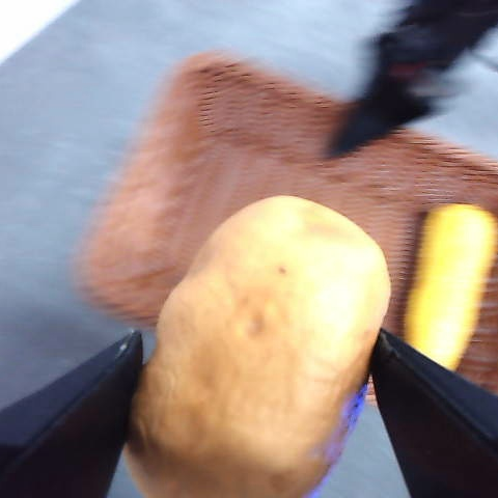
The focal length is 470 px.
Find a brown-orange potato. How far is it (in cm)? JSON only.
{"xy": [265, 342], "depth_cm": 10.2}
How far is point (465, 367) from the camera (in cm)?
40.9
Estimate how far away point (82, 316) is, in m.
0.47
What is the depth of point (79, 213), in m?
0.52
